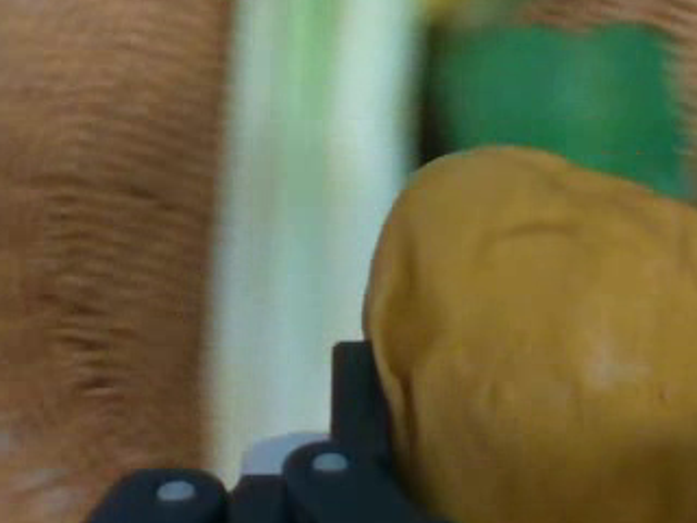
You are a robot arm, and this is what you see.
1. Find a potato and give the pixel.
(552, 369)
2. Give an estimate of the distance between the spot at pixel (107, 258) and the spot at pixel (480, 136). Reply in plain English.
Looks like 12.6 centimetres.
